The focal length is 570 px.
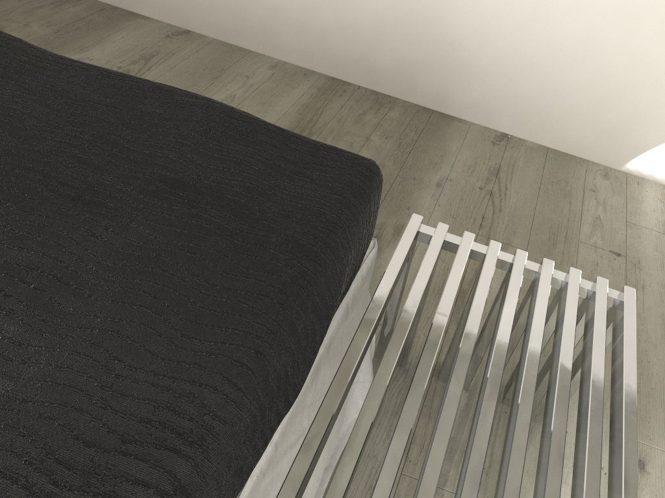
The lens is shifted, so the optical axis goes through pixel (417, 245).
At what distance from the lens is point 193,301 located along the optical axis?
2.77ft

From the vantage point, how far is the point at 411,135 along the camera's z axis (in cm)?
274

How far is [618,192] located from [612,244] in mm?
413

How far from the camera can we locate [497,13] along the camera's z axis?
2.57 m

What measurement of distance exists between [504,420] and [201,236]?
3.71 feet

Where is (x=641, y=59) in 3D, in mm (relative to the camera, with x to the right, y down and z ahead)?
(995, -823, 2523)

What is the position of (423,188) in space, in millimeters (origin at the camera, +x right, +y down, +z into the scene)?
(24, -245, 2459)

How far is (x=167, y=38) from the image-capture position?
2956mm

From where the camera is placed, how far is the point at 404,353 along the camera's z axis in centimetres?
172

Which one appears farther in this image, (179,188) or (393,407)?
(393,407)

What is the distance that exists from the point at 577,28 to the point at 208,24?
189 cm

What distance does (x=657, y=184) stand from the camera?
9.37 feet

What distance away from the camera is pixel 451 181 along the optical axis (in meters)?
2.53

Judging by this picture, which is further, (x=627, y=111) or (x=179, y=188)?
(x=627, y=111)

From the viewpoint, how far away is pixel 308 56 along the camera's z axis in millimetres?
2967

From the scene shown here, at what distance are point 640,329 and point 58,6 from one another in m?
3.24

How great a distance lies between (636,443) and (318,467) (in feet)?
2.26

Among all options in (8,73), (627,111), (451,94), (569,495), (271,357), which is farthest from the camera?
(451,94)

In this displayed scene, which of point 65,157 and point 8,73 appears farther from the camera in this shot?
point 8,73

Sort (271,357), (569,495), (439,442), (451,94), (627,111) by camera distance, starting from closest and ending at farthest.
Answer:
(271,357)
(439,442)
(569,495)
(627,111)
(451,94)

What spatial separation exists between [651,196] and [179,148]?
232 centimetres

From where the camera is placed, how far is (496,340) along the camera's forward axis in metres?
1.20

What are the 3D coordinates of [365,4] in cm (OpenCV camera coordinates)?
(-25, -115, 271)
